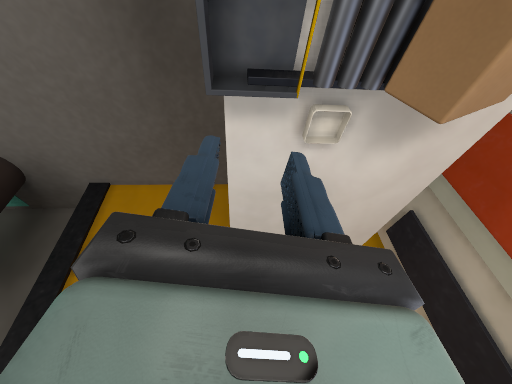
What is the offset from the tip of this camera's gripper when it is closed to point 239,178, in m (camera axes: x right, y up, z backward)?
(-0.052, 0.023, -0.545)

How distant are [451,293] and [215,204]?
1.54 m

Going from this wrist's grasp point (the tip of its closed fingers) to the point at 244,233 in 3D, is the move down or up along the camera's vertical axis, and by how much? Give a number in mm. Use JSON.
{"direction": "down", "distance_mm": 35}

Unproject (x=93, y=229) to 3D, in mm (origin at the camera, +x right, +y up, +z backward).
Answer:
(-1211, -280, -1581)

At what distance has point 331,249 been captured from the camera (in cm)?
7.0

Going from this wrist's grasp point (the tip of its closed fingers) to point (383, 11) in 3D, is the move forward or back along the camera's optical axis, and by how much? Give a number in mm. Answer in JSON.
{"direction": "forward", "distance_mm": 173}

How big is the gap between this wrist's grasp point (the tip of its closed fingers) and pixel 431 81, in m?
0.36

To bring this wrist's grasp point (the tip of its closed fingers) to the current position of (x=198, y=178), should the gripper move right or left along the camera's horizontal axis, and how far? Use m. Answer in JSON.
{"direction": "left", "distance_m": 0.025}

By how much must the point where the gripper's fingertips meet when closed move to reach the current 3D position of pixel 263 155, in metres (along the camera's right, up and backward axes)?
(0.024, 0.086, -0.473)

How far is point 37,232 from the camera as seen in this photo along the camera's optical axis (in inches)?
74.57

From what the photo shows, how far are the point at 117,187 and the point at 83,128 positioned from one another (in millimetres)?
578

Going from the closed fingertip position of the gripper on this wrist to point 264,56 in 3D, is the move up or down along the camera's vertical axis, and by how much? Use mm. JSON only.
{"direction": "up", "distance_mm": 241}

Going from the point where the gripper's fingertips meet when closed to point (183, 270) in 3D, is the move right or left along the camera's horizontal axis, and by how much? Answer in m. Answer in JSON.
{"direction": "left", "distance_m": 0.016}

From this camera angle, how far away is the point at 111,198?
1760 millimetres

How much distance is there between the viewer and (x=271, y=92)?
40.7 cm

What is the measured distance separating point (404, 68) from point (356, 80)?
3.02 inches

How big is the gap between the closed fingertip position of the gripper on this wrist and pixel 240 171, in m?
0.52

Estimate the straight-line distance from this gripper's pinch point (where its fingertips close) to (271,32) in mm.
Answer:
352

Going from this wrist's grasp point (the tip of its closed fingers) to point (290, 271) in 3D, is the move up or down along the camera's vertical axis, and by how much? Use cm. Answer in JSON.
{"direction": "down", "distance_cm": 4.4}

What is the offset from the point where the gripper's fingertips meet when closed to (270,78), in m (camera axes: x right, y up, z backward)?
(0.030, 0.197, -0.257)
